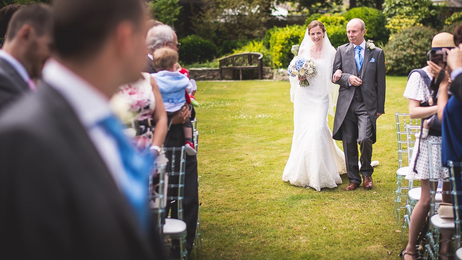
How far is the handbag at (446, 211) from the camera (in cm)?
383.8
